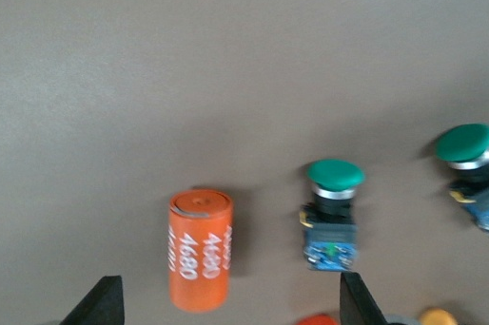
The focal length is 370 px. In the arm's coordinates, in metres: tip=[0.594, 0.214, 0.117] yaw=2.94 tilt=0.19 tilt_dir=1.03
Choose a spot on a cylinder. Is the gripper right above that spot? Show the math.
Cylinder: at (201, 249)
Spot straight below the gripper: (253, 181)
Offset right in the image ≈ -0.034 m
Offset up in the image ≈ -0.034 m
Image right, in the arm's axes = (cos(yaw), sin(yaw)) = (cos(2.94), sin(2.94)) = (-0.980, 0.200)
Image up, in the arm's axes = (-sin(yaw), cos(yaw)) = (-0.200, -0.980)
Move = offset right * image right + offset up * image up = -0.034 * (-0.980, 0.200) + (-0.034) * (-0.200, -0.980) = (0.040, 0.027) m
Goal = tip + move = (0.594, 0.214) + (0.040, 0.027) = (0.634, 0.241) m
Length of the move = sqrt(0.040^2 + 0.027^2) = 0.048 m
Lined up (within 0.02 m)? 0.048 >= 0.02, so no
